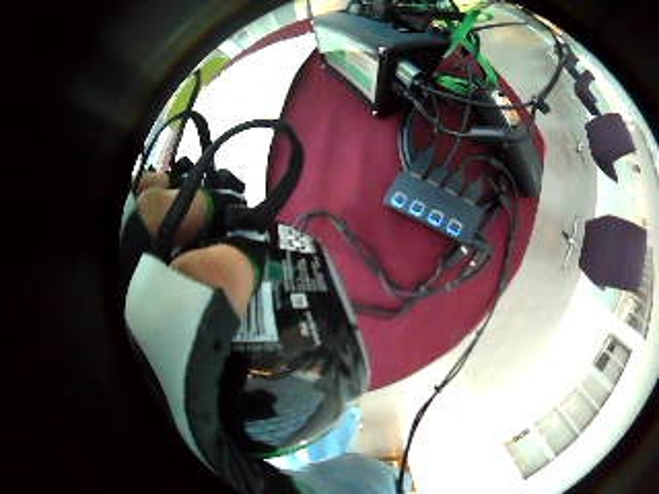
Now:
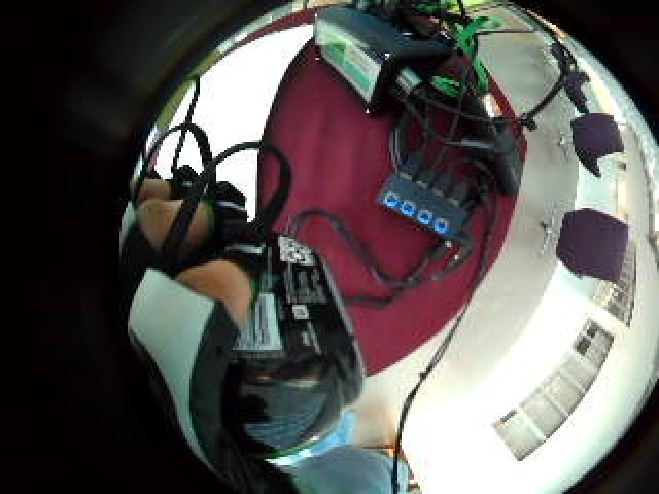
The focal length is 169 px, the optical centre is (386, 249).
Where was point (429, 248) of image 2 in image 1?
[442, 255]
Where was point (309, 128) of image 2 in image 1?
[317, 131]
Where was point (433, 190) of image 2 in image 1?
[445, 189]
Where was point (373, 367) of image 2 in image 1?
[383, 381]
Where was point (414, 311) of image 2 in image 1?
[427, 324]
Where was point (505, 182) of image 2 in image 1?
[524, 181]
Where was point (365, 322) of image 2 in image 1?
[374, 333]
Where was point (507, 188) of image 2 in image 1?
[527, 189]
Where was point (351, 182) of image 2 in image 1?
[358, 183]
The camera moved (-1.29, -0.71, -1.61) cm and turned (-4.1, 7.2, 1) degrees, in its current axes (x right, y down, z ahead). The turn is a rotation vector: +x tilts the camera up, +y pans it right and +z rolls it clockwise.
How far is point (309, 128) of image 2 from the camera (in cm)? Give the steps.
In image 1: (317, 131)
Lens distortion: too large to triangulate
Depth ≈ 14.6 cm
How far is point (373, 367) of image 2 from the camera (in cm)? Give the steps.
In image 1: (383, 381)
Lens distortion: too large to triangulate
Depth ≈ 28.5 cm
